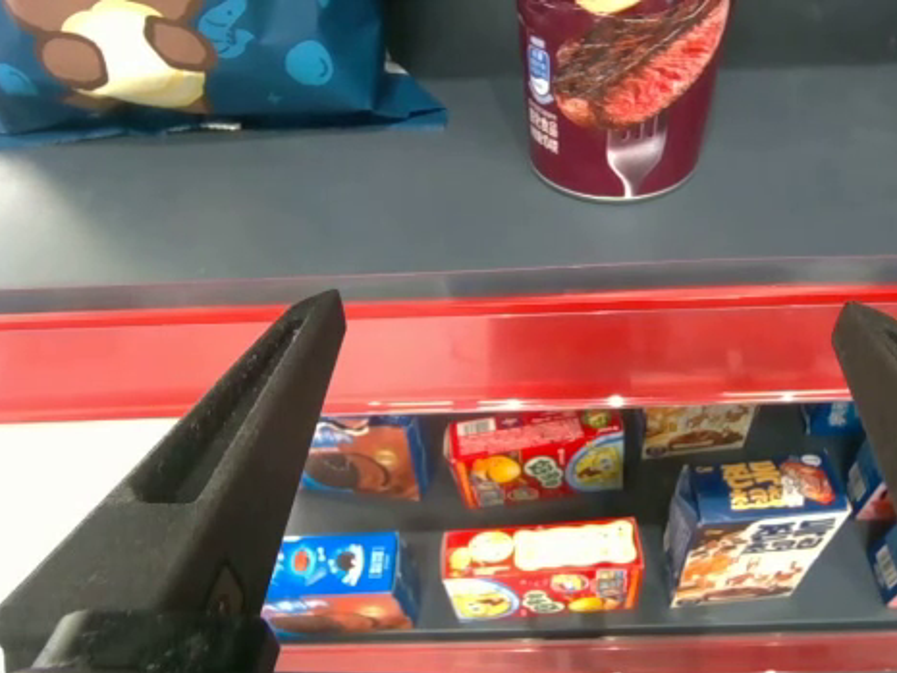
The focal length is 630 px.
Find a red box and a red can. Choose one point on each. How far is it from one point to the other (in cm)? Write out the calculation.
Red box: pixel (562, 567), depth ≈ 44.9 cm
Red can: pixel (622, 54), depth ≈ 18.5 cm
Difference across the image ≈ 24.0 cm
Depth difference = 44.9 − 18.5 = 26.4 cm
Distance = √(difference across the image² + depth difference²) = √(24.0² + 26.4²) = 35.7 cm
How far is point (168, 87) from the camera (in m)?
0.229
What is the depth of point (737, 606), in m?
0.488
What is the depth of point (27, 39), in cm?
21.3
